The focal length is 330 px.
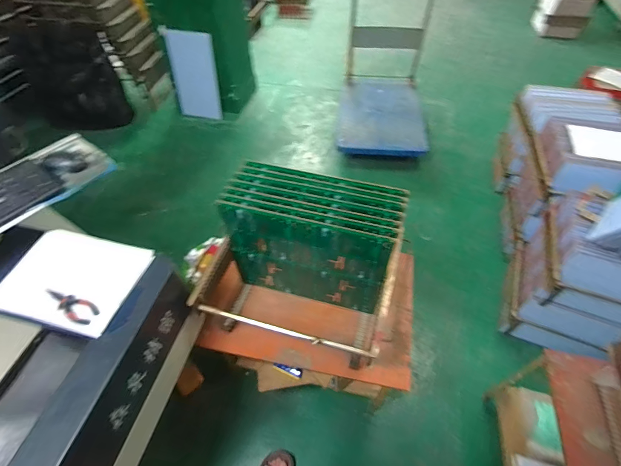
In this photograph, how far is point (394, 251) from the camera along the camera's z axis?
93.2cm

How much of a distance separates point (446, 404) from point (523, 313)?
0.492 m

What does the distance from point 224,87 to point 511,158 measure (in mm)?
2066

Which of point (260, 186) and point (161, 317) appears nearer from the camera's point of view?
point (161, 317)

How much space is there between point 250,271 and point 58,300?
0.515 metres

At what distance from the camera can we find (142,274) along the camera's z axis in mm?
789

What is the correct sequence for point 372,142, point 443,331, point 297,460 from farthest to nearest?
1. point 372,142
2. point 443,331
3. point 297,460

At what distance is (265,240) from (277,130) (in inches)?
75.64

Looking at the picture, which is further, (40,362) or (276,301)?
(276,301)

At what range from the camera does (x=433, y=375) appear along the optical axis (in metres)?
1.444

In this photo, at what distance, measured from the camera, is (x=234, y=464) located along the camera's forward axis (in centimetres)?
126.5

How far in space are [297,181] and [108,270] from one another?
1.706ft

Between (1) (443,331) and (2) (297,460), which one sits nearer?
(2) (297,460)

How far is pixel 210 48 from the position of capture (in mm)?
2335

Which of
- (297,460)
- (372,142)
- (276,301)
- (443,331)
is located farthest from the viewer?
(372,142)

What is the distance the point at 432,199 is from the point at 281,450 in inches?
60.29

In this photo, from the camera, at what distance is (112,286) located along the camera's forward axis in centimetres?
76.7

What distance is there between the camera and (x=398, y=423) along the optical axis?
130.9 centimetres

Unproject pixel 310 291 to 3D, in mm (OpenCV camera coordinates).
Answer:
(-1, 183, 1042)

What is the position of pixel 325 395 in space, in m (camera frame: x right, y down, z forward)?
(0.060, 0.666, 1.358)

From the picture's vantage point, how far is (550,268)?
1.175 m

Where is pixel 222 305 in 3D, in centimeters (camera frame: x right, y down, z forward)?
(-29.1, 24.2, 109.9)

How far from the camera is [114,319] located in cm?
72.2
